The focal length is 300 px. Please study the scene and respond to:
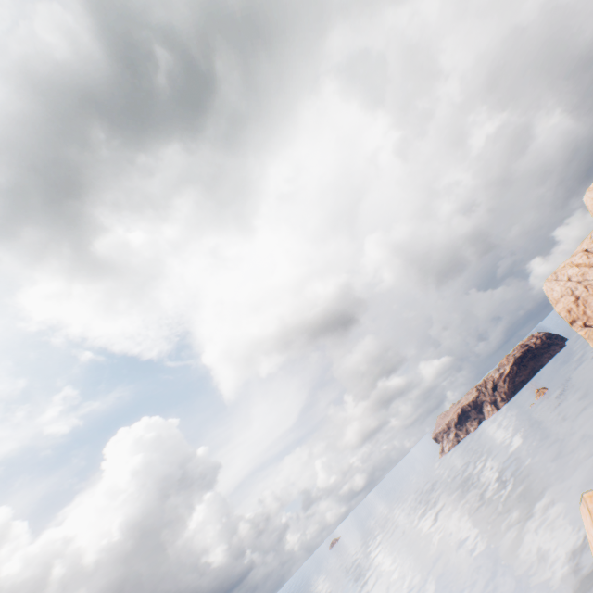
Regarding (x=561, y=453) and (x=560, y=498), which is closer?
(x=560, y=498)

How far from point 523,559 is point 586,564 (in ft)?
47.8

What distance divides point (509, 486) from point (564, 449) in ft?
58.8

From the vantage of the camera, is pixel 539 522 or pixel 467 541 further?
pixel 467 541

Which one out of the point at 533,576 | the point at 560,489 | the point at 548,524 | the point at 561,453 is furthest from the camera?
the point at 561,453

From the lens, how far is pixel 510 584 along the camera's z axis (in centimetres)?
4972

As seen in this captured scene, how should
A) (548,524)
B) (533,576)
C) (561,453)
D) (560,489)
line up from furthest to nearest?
1. (561,453)
2. (560,489)
3. (548,524)
4. (533,576)

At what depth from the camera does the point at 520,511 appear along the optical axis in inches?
2557

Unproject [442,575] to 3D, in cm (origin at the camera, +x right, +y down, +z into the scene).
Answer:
(3455, 6613, 7019)

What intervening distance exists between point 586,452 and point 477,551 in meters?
31.9

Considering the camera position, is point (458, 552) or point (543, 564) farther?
point (458, 552)

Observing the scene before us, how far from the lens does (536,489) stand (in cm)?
6656

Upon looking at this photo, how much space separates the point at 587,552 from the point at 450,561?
4131 centimetres

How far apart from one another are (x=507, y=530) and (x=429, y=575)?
1063 inches

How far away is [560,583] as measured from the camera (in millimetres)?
41969

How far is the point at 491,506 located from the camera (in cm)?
7819

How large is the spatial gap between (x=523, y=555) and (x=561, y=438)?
37.5m

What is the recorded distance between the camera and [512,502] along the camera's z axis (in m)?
70.8

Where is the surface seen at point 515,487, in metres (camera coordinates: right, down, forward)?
(55.75, 48.68, 75.44)

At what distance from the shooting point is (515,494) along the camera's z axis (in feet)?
239

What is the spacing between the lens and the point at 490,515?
74.6 m

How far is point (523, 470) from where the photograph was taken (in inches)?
3130

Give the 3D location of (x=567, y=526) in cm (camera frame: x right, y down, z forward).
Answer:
(4542, 3859, 4969)
